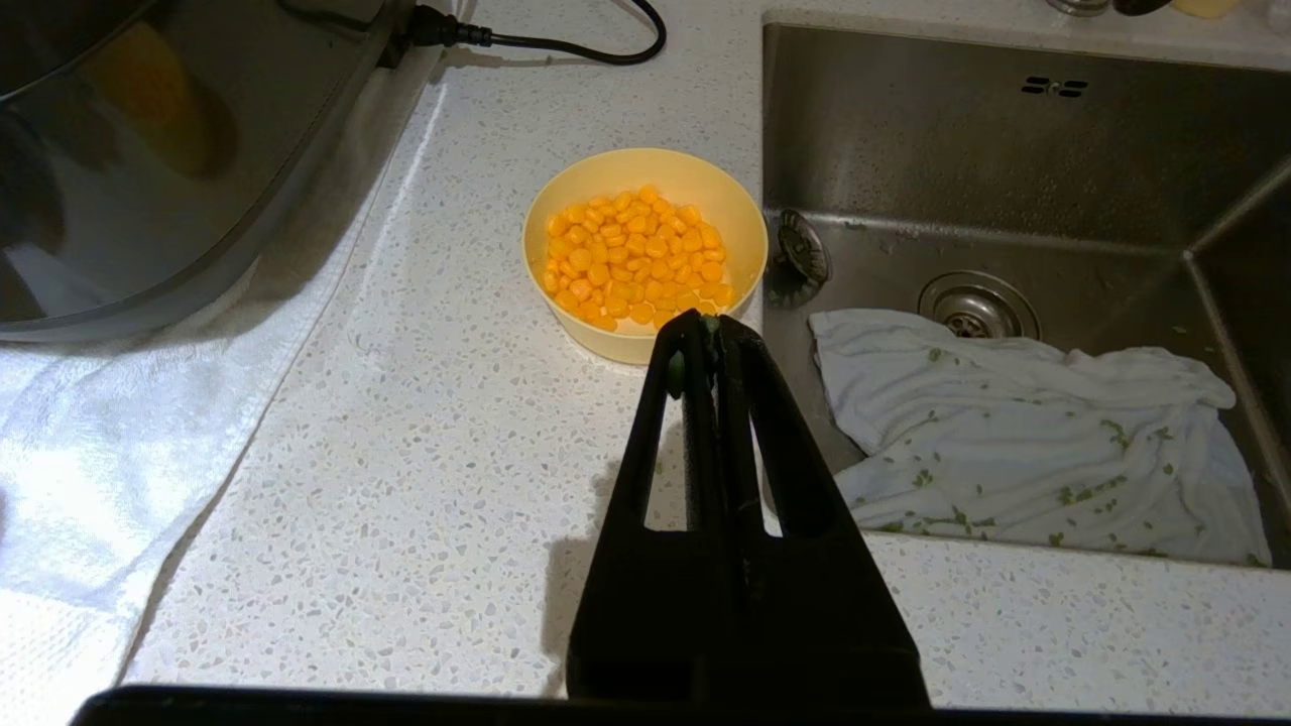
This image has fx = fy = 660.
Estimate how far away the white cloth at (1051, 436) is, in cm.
58.3
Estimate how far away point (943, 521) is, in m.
0.49
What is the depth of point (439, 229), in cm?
40.6
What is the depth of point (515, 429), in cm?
34.6
